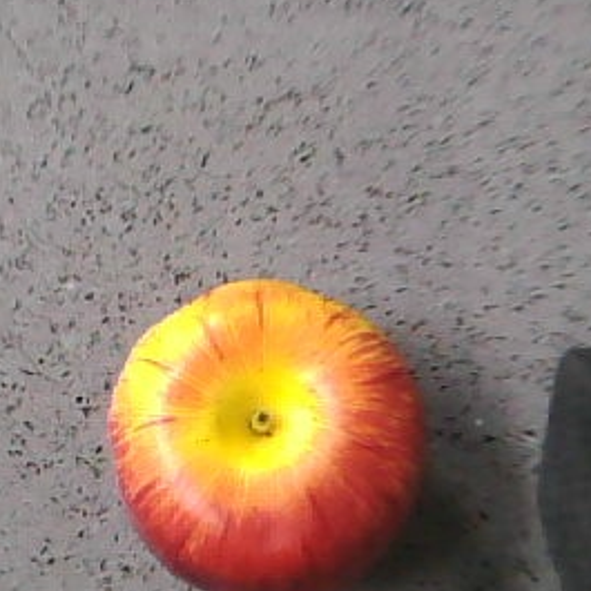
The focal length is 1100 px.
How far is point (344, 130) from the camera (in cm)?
33.6
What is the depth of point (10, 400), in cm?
30.6
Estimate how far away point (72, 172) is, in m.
0.336
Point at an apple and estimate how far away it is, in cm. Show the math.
Pixel: (266, 411)
Edge pixels: (122, 370), (406, 512)
Size in pixels = √((406 − 122)² + (512 − 370)²) = 318 px
Real size ≈ 6.8 cm
Depth = focal length × real size / size in pixels = 1100 × 6.8 / 318 = 23.5 cm
